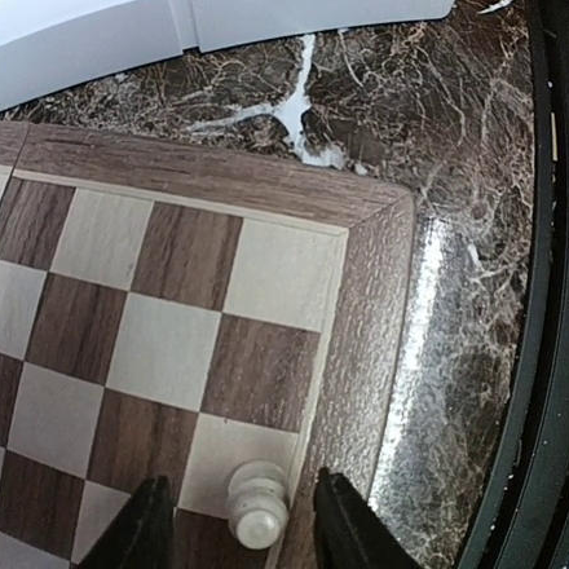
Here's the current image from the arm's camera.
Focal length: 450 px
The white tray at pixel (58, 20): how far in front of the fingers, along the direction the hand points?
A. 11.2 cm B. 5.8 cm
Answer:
A
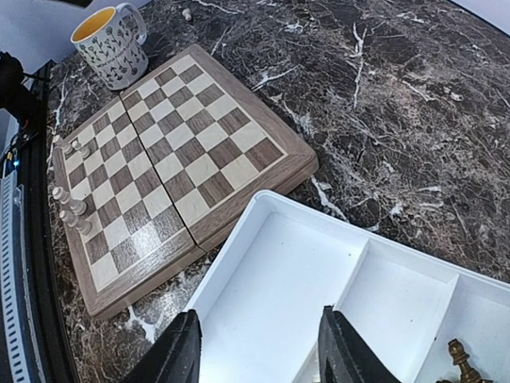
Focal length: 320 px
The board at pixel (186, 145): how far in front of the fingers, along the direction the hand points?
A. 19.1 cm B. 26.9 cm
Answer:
B
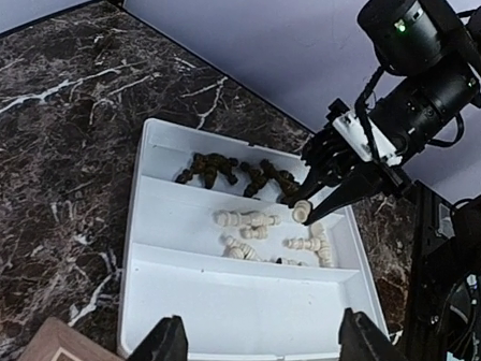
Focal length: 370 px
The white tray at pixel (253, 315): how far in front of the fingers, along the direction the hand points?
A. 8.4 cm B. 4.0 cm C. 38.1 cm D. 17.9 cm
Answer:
D
